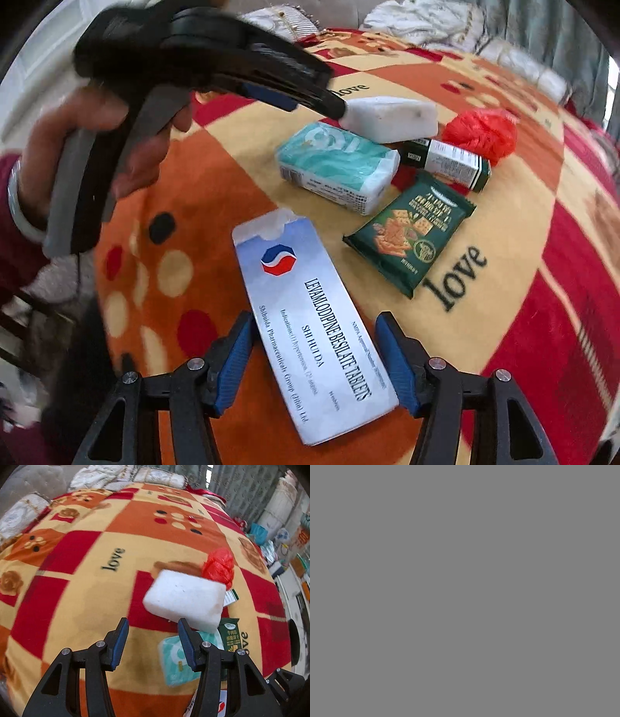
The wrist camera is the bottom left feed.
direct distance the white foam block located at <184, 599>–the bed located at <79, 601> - 5.3 inches.
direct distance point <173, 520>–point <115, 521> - 6.4 inches.
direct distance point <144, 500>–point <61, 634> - 19.3 inches.
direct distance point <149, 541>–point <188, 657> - 8.6 inches.
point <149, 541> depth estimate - 9.1 inches.
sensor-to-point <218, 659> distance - 2.4 inches.
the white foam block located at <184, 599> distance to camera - 5.1 inches.
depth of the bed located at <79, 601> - 5.7 inches.
